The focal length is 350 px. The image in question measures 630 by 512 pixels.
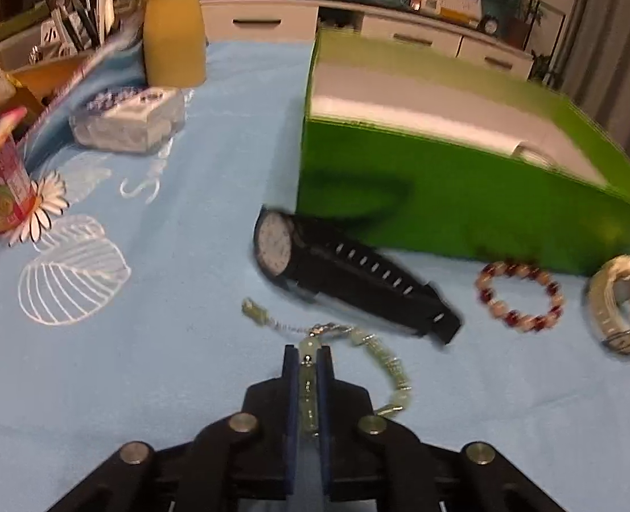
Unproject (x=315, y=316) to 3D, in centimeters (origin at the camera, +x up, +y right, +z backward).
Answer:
(-2.8, 0.0, -16.0)

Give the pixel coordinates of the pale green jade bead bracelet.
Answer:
[382,355]

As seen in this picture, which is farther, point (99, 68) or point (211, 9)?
point (211, 9)

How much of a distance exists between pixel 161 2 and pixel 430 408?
391 mm

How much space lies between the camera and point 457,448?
0.402 ft

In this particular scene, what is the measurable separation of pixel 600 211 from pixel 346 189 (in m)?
0.157

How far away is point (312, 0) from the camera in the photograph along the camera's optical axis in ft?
4.557

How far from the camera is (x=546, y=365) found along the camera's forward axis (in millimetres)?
152

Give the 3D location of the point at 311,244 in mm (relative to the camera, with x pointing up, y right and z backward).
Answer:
(5, -2, -153)

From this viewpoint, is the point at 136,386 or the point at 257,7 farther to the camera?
the point at 257,7

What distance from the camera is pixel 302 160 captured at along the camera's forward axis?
154 mm

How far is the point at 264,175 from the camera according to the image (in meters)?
0.228

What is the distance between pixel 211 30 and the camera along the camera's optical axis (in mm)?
1425

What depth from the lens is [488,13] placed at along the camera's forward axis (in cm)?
170.1

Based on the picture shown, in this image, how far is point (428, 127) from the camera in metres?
0.311

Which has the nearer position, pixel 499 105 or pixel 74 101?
pixel 74 101

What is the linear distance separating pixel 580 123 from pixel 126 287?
41.0cm

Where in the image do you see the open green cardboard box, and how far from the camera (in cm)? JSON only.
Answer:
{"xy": [465, 202], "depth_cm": 16.5}

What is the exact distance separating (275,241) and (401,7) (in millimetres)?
2067
